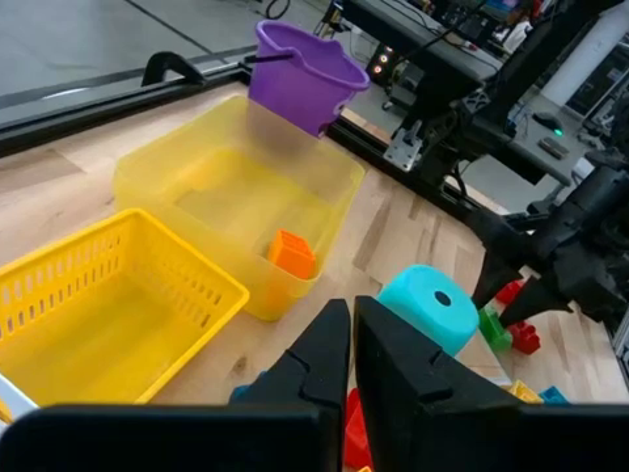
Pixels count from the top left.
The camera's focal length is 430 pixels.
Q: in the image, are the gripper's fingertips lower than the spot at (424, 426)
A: No.
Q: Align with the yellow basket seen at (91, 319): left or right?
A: Left.
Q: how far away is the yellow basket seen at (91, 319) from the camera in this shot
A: 30.3 centimetres.
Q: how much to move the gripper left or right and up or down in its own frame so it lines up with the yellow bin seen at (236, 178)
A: Left by 10.2 centimetres, down by 5.0 centimetres.
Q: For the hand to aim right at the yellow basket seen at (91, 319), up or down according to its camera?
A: Down.
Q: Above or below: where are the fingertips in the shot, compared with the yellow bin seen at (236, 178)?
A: Below.
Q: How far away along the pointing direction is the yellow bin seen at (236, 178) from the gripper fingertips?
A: 41.0 centimetres.
